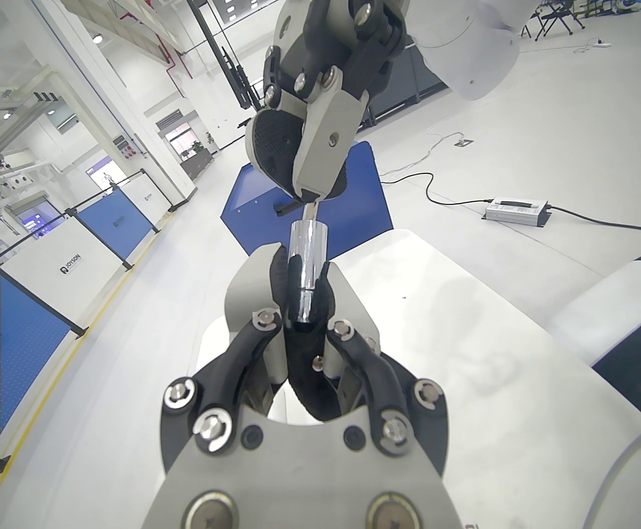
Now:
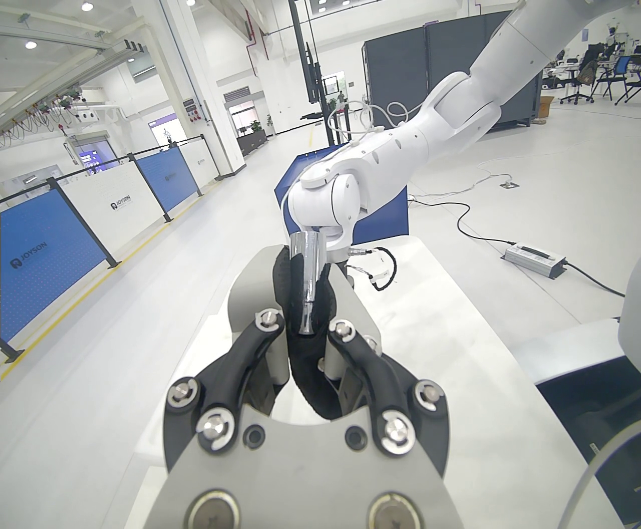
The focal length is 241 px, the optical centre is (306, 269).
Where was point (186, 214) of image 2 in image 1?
[147, 255]
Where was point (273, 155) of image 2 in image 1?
[223, 171]
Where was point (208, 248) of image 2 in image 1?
[178, 287]
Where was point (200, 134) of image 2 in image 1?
[140, 168]
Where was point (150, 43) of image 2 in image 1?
[63, 89]
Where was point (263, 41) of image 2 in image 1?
[181, 61]
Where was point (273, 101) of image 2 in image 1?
[208, 118]
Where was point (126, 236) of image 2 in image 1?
[87, 298]
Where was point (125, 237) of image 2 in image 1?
[86, 300]
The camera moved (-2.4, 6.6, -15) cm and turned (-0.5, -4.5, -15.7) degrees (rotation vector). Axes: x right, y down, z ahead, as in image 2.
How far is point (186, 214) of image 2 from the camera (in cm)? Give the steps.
Match in image 1: (147, 255)
Lens distortion: small
With the camera's turn undone = (147, 255) rotated by (0.5, 4.5, 15.7) degrees = (182, 215)
Parallax in x = 182 - 186 = -4 px, too small to triangulate
Depth by eye ≈ 419.3 cm
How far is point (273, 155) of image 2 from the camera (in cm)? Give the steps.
Match in image 1: (223, 171)
Lens distortion: small
With the camera's turn undone = (223, 171) rotated by (0.5, 4.5, 15.7) degrees = (272, 154)
Parallax in x = 272 - 273 = -1 px, too small to triangulate
Depth by eye ≈ 691.3 cm
